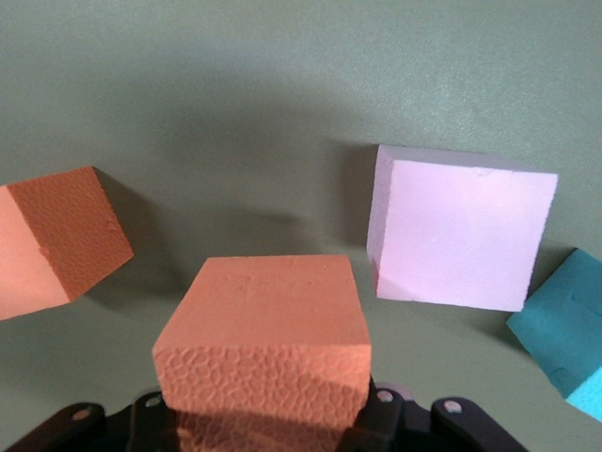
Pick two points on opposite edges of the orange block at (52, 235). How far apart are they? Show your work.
True size ≈ 6.1 cm
Edge pixels: (38, 178), (70, 301)
Apparent size = sqrt((70 - 38)^2 + (301 - 178)^2) = 127 px
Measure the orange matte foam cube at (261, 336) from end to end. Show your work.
True size ≈ 5.8 cm
Edge pixels: (163, 330), (370, 344)
Apparent size = sqrt((370 - 163)^2 + (344 - 330)^2) = 207 px
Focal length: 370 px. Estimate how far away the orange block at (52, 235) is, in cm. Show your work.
Distance = focal length * true size / apparent size = 370 * 6.1 / 127 = 17.8 cm
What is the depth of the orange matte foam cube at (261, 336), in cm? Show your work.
Distance = focal length * true size / apparent size = 370 * 5.8 / 207 = 10.4 cm
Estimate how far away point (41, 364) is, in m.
0.261
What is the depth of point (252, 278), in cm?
13.3
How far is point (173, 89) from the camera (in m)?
0.192
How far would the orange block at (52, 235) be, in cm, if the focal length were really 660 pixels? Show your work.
Distance = focal length * true size / apparent size = 660 * 6.1 / 127 = 31.7 cm
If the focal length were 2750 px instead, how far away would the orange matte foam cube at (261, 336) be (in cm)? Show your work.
Distance = focal length * true size / apparent size = 2750 * 5.8 / 207 = 77.1 cm
